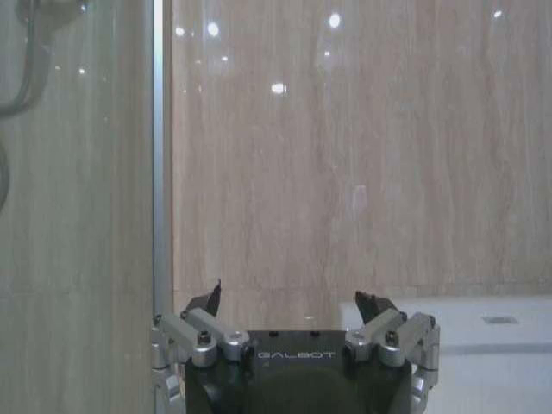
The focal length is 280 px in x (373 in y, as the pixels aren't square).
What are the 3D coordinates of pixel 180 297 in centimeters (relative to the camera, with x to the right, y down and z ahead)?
(-20.9, 13.8, 59.6)

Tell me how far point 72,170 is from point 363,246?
705 mm

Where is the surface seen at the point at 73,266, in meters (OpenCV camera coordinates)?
(-0.490, 0.098, 0.663)

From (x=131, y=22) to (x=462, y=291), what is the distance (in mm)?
888

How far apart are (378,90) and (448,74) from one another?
163 millimetres

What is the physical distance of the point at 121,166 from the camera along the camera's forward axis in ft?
2.175

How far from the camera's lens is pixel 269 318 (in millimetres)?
586

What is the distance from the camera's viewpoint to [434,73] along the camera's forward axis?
633mm

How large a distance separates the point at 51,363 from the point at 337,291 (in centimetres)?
67.2

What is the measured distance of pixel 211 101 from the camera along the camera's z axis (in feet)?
2.123

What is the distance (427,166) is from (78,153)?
2.712ft

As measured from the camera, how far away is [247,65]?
655 millimetres

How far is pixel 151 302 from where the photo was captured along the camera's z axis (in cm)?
61.6

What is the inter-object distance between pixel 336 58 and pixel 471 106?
31.2cm

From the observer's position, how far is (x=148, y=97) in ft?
2.143

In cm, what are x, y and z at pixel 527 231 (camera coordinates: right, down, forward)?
(52.4, 3.2, 57.9)

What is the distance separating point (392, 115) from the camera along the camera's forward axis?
2.059 ft

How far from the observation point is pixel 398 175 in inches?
23.97
